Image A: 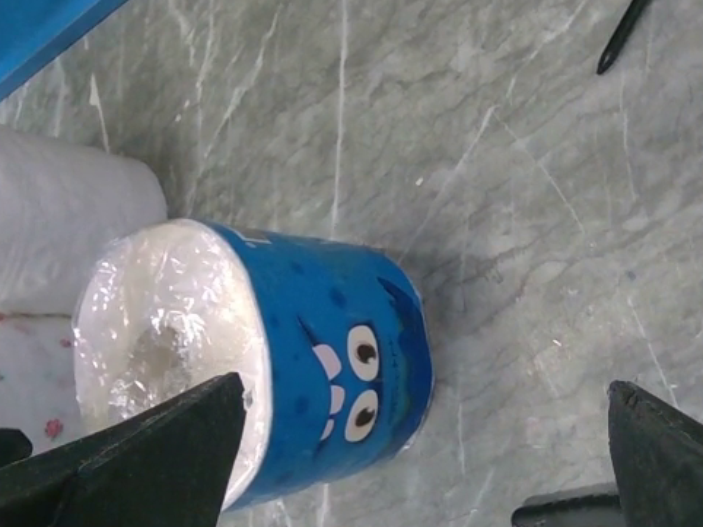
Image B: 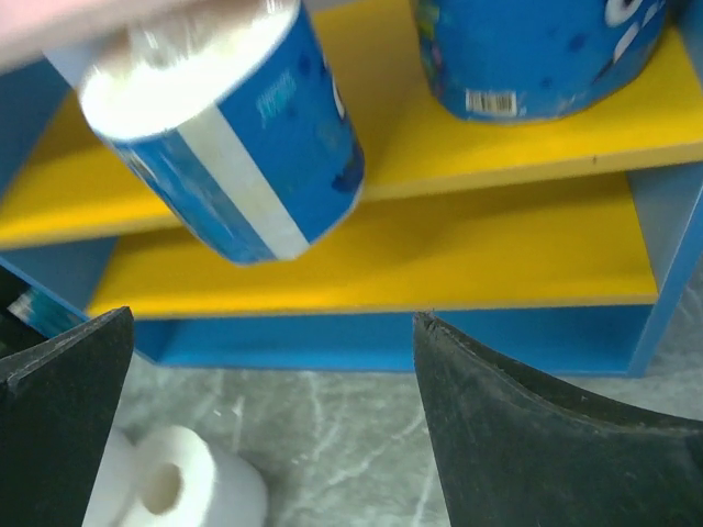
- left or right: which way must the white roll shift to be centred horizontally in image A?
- Right
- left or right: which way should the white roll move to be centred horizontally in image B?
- Right
